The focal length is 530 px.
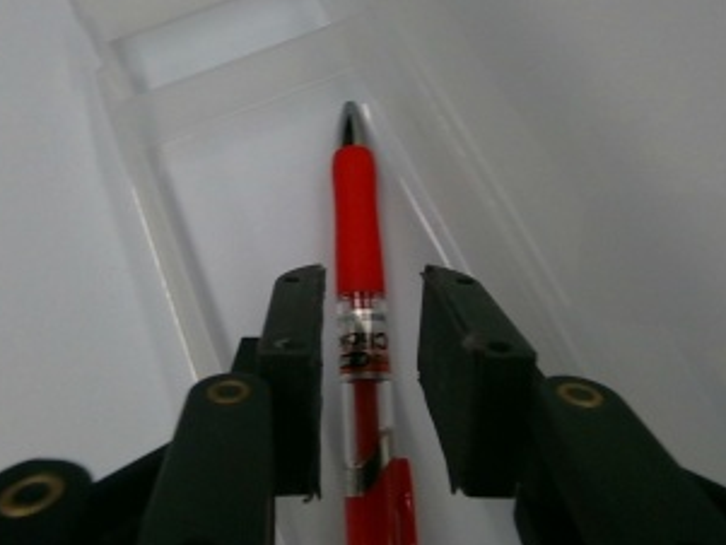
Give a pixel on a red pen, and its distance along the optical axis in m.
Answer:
(358, 235), 0.127 m

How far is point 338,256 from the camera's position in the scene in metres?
0.127

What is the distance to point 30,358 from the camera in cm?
12.4

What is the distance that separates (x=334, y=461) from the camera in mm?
102

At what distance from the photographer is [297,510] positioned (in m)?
0.114

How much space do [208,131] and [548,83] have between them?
0.099m

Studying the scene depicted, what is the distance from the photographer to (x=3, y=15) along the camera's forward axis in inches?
6.19

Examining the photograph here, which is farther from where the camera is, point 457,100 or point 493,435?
point 457,100

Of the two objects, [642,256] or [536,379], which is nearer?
[536,379]

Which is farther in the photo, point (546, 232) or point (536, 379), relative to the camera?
point (546, 232)

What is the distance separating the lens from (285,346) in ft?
0.244

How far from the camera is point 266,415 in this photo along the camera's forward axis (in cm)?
6.5

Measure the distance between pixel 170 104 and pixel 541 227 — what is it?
0.109 metres

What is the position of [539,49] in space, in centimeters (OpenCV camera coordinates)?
(5.2, -6.7, 16.0)

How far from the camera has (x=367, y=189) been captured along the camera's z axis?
0.132 meters

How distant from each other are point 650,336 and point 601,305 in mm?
13

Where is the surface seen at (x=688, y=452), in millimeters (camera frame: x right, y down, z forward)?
(73, 41, 125)

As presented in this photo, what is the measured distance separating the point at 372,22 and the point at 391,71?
0.019 m
